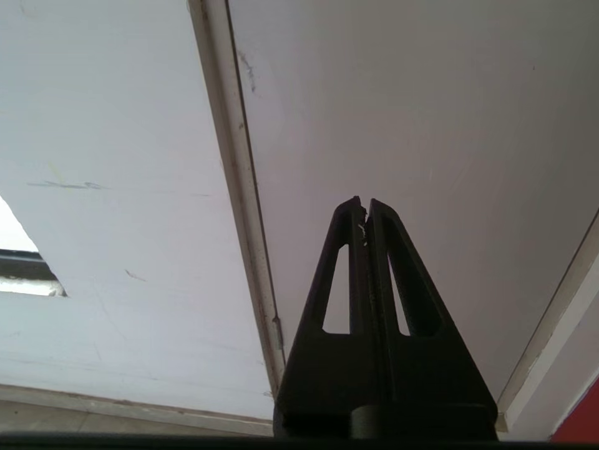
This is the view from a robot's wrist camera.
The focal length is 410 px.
[INFO] point <253, 412> depth value: 109.6 centimeters
[INFO] viewer distance to point <565, 340>: 67.0 centimeters
[INFO] point <565, 340> / point <551, 142> distance: 38.2 centimeters
[INFO] depth at point <247, 226>: 68.2 centimeters
[INFO] point <6, 391> depth from viewpoint: 127.8 centimeters
[INFO] point <108, 119> z distance from camera: 56.3 centimeters
